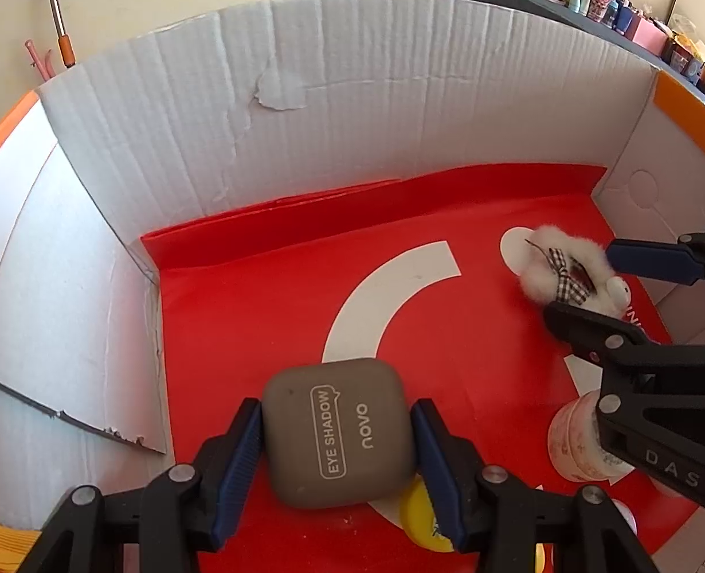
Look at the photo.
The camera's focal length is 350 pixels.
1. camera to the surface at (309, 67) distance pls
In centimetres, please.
Roughly 10.1 cm.
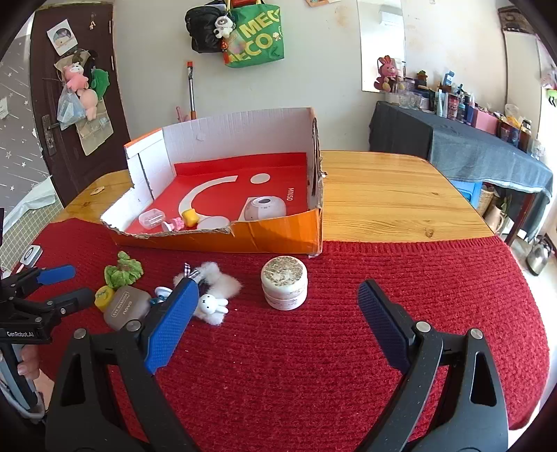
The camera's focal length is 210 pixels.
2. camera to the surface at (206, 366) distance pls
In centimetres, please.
Roughly 12.4 cm.
